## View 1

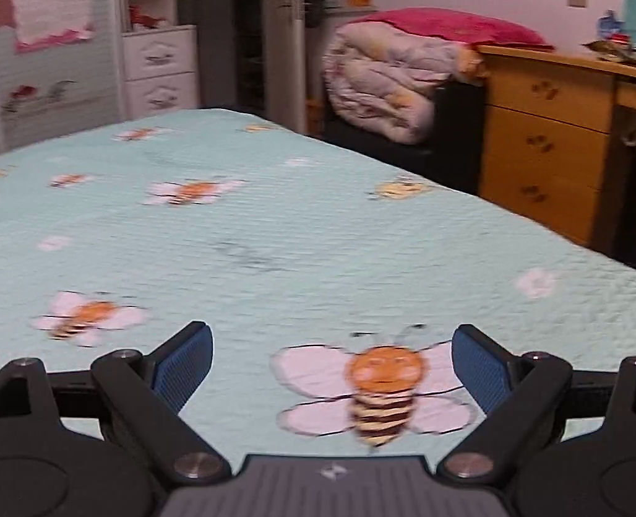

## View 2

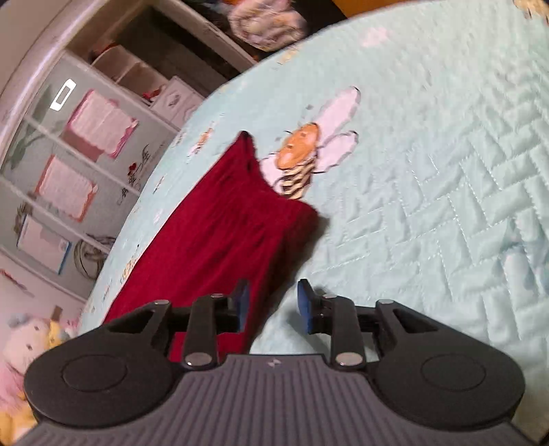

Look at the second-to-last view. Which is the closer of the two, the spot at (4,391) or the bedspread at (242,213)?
It looks like the spot at (4,391) is nearer.
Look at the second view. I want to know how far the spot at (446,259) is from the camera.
That's 4.1 in.
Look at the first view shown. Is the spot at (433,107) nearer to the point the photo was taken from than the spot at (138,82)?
yep
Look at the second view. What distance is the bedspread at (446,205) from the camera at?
It's 4.6 in away.
